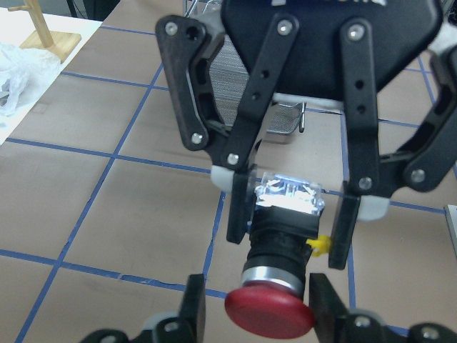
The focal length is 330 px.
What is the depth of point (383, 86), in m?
0.13
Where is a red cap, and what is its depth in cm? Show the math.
Position in the image: (268, 312)
Endpoints: (227, 296), (310, 328)
Size in pixels = sqrt((310 - 227)^2 + (328 - 296)^2) = 89 px
Actual size ≈ 3.7 cm
Distance from the camera = focal length * actual size / size in pixels = 330 * 3.7 / 89 = 13.7 cm
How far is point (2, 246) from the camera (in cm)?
55.3
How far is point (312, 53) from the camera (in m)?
0.13
